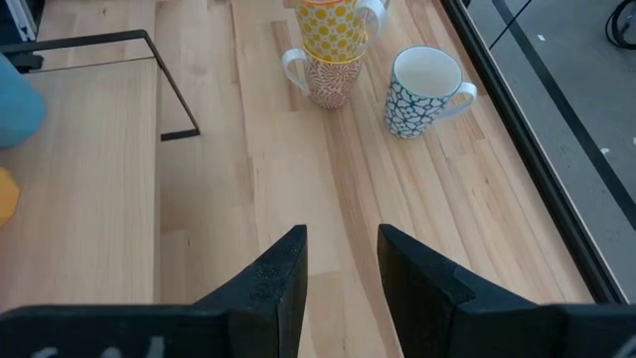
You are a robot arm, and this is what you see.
**Question:** If you number the objects in this photo along a horizontal line so that the yellow-rimmed mug at column 330, row 19 gets a smaller number than the patterned mug at column 427, row 84, do you start counting from the left or right?
[A] right
[B] left
**Answer:** [B]

**Question:** If this shot were printed on clear film and looked at from the front, would the yellow-rimmed mug at column 330, row 19 appear on the right or left of the patterned mug at column 427, row 84?
[A] right
[B] left
**Answer:** [B]

